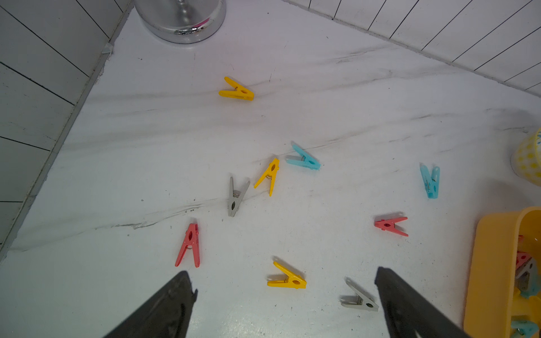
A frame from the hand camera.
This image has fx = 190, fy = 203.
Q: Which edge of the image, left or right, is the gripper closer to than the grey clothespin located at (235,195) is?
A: Right
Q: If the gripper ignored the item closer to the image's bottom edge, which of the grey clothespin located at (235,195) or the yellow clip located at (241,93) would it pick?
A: The yellow clip
